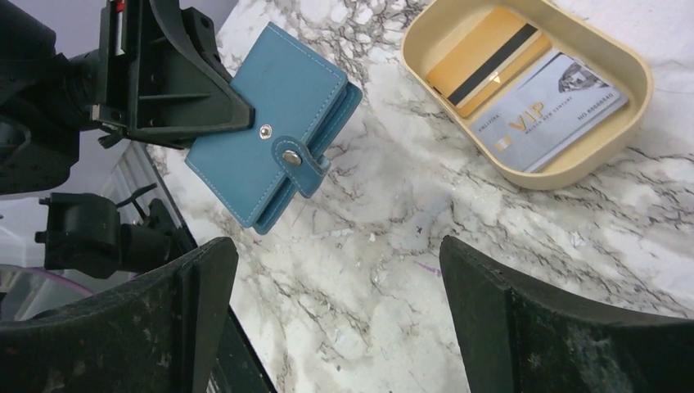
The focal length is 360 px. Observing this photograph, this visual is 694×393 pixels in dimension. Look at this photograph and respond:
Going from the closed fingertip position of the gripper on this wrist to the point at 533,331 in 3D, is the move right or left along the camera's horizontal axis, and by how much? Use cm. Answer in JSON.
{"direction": "right", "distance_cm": 4.3}

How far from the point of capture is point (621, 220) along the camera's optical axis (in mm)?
228

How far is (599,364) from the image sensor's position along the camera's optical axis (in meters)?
0.05

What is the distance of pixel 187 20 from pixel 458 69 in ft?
0.72

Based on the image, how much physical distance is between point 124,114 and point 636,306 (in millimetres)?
339

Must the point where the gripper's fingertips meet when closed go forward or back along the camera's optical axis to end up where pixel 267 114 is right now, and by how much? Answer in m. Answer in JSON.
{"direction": "forward", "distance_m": 0.054}

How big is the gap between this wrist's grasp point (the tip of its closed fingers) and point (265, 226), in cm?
7.7

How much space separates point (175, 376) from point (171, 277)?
28 millimetres

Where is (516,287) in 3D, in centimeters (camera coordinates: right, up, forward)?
(4.1, -2.2, 8.7)

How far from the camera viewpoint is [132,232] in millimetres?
452

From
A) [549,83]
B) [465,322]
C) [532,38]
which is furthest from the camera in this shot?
[532,38]

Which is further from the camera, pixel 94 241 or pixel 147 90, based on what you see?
pixel 94 241

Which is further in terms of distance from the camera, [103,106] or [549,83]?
[549,83]

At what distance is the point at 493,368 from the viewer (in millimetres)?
93

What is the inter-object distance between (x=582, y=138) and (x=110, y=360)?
0.28m

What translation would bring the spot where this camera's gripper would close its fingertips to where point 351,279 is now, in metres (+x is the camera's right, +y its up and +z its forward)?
(0.007, -0.056, 0.180)

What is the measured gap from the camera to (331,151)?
385mm

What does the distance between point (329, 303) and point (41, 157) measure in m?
0.27

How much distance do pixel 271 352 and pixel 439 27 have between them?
0.35 meters

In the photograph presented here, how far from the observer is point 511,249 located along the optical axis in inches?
10.24

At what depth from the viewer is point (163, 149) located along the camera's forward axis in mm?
602

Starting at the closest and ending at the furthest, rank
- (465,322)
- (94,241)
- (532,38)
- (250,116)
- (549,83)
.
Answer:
1. (465,322)
2. (250,116)
3. (549,83)
4. (532,38)
5. (94,241)

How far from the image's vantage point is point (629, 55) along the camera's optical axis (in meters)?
0.21

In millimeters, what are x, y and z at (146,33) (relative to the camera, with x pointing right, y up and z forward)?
(-130, 105, 225)

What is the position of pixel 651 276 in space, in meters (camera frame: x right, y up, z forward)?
(0.183, -0.047, 0.213)

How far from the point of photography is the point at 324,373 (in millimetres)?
318

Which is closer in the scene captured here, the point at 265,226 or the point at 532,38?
the point at 265,226
